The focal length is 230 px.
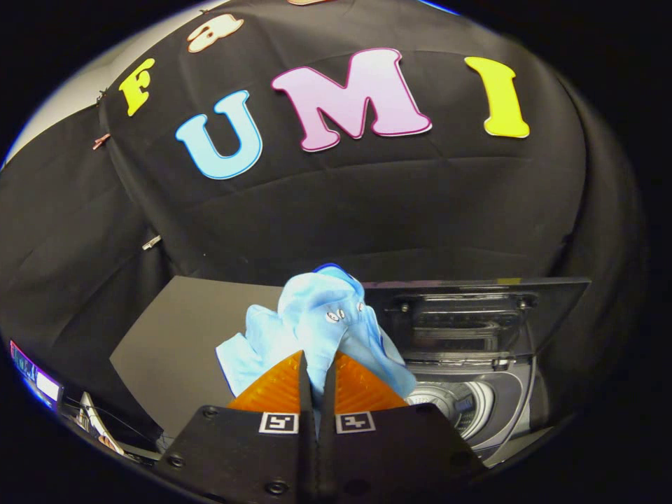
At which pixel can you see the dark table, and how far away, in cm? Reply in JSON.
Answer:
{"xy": [175, 336], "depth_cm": 29.4}

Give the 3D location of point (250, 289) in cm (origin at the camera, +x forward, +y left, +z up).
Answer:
(35.5, 14.2, -7.2)

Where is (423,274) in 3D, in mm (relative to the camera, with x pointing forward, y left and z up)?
(865, -358, -100)

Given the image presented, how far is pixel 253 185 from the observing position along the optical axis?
704 mm

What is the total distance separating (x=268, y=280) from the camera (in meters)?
1.072

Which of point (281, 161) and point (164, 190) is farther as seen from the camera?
point (164, 190)

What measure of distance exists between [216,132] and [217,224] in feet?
1.478

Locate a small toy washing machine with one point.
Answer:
(476, 399)

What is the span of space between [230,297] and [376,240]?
1.841ft

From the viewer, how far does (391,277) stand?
2.994 ft

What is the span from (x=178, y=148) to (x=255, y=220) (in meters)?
0.468

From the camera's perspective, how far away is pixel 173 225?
872mm

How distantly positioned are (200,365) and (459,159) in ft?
2.629

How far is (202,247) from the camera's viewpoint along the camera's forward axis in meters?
0.976

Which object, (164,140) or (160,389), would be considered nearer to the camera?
(160,389)

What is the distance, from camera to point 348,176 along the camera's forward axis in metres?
0.640

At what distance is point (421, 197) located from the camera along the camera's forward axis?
2.103 feet

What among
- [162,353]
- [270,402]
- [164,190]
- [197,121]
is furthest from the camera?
[164,190]

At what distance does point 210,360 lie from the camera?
0.843 ft
